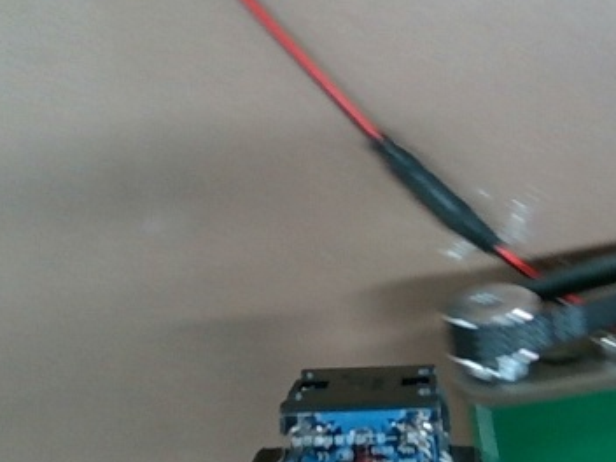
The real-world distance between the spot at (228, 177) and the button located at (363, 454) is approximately 14cm.
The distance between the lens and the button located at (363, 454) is 14cm.
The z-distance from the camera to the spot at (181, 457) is 28cm.
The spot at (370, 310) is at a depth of 26cm.
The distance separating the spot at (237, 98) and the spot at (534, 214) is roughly 11cm.
